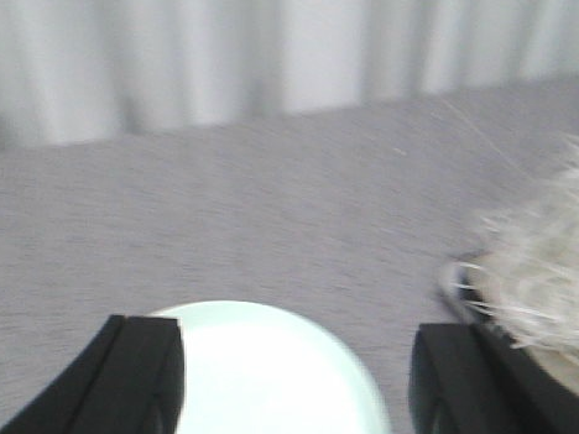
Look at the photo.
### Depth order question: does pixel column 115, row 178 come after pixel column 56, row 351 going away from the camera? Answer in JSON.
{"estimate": true}

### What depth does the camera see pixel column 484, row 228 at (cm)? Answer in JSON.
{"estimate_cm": 52.6}

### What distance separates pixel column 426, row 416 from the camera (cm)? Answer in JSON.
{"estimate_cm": 10.0}

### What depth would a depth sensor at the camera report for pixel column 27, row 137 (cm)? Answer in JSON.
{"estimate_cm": 60.7}

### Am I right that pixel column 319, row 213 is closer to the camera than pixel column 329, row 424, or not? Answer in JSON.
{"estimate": false}

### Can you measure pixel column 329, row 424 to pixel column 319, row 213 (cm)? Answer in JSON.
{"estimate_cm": 21.4}

